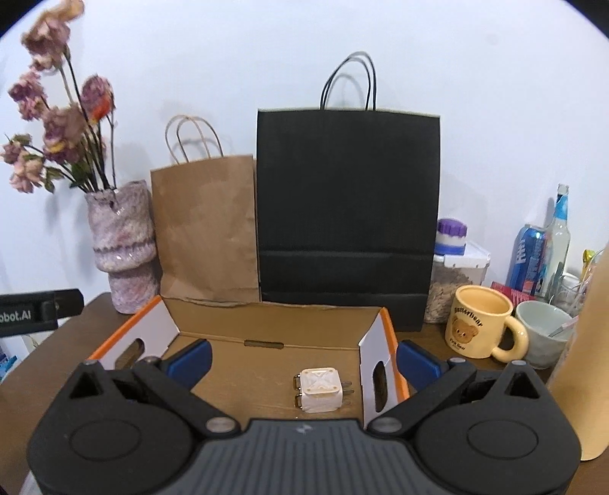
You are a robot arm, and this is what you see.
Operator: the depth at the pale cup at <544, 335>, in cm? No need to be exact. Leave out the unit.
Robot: 27
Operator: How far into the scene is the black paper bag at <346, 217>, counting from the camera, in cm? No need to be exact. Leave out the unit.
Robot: 37
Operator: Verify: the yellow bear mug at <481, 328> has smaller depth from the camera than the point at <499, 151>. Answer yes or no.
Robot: yes
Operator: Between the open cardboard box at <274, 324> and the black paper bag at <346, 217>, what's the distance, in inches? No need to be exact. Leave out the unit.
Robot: 7
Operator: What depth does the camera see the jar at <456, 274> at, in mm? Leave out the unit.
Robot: 392
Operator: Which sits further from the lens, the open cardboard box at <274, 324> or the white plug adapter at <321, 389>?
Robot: open cardboard box
